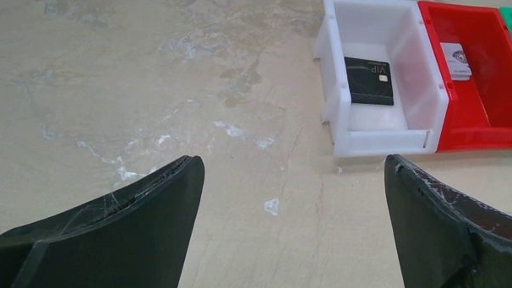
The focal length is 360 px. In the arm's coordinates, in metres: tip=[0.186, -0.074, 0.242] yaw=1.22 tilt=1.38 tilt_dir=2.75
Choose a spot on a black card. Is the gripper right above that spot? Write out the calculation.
Black card: at (369, 72)
Where the gripper would land: (251, 252)
Gap right in the picture ≈ 0.131 m
Gap up in the picture ≈ 0.221 m
Picture right, in the arm's axes = (cos(yaw), sin(yaw)) = (cos(1.22), sin(1.22)) = (0.344, 0.939)
Picture up, in the arm's axes = (-sin(yaw), cos(yaw)) = (-0.939, 0.344)
Move = gap right * picture right + gap up * picture up = 0.131 * (0.344, 0.939) + 0.221 * (-0.939, 0.344) = (-0.162, 0.199) m
Goal = tip + move = (0.186, -0.074) + (-0.162, 0.199) = (0.024, 0.125) m
Distance to move = sqrt((-0.162)^2 + 0.199^2) = 0.257 m
Lined up (within 0.02 m)? 0.257 >= 0.02, so no
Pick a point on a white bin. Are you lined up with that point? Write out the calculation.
White bin: at (372, 27)
Where the gripper would land: (251, 252)
Gap right in the picture ≈ 0.127 m
Gap up in the picture ≈ 0.268 m
Picture right, in the arm's axes = (cos(yaw), sin(yaw)) = (cos(1.22), sin(1.22)) = (0.344, 0.939)
Picture up, in the arm's axes = (-sin(yaw), cos(yaw)) = (-0.939, 0.344)
Move = gap right * picture right + gap up * picture up = 0.127 * (0.344, 0.939) + 0.268 * (-0.939, 0.344) = (-0.208, 0.211) m
Goal = tip + move = (0.186, -0.074) + (-0.208, 0.211) = (-0.022, 0.137) m
Distance to move = sqrt((-0.208)^2 + 0.211^2) = 0.296 m
Lined up (within 0.02 m)? 0.296 >= 0.02, so no
